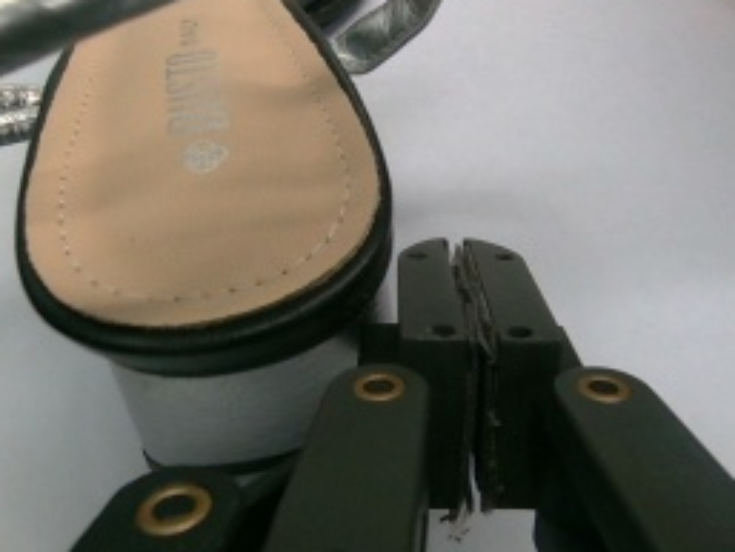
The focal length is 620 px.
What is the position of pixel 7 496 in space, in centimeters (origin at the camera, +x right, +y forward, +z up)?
(-6.6, 11.7, -4.1)

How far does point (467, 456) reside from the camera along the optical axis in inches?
3.23

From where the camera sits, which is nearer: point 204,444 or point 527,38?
point 204,444

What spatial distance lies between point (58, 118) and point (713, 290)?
0.136 metres

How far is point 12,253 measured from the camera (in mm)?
150

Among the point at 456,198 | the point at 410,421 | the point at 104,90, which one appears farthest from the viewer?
the point at 456,198

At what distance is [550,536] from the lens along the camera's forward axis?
0.247 feet

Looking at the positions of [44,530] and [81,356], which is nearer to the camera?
[44,530]

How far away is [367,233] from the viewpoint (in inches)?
3.32

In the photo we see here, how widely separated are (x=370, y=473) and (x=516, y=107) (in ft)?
0.455

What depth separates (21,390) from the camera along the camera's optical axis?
0.424 feet

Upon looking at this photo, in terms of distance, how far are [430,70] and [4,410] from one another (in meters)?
0.138

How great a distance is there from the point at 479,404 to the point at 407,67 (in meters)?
0.129

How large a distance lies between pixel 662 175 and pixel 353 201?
106 millimetres

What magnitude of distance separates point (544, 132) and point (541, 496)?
11.6cm

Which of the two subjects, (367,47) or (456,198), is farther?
(456,198)

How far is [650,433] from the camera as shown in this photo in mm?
64

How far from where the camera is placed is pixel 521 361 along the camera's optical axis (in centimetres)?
7.8

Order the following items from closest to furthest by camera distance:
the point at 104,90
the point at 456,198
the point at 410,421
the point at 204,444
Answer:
the point at 410,421, the point at 204,444, the point at 104,90, the point at 456,198

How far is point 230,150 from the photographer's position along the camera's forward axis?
9.6 centimetres

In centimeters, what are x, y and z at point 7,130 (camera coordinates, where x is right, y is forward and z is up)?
(-6.3, 11.5, 2.6)

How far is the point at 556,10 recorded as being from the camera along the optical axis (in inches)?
7.91

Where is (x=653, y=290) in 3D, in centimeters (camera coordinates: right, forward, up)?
(6.5, 13.7, -0.3)
